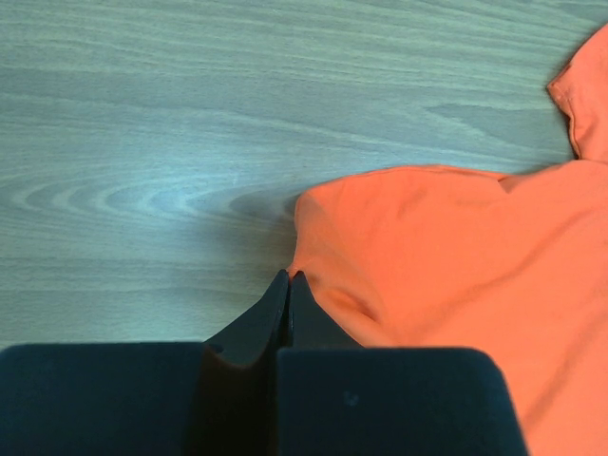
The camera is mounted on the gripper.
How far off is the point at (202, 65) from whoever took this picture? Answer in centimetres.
24.0 centimetres
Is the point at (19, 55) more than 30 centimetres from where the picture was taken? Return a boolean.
false
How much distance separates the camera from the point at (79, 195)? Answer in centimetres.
22.9 centimetres
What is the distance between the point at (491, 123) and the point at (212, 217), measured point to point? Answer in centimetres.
22.1 centimetres
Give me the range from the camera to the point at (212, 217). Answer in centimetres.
24.6 centimetres
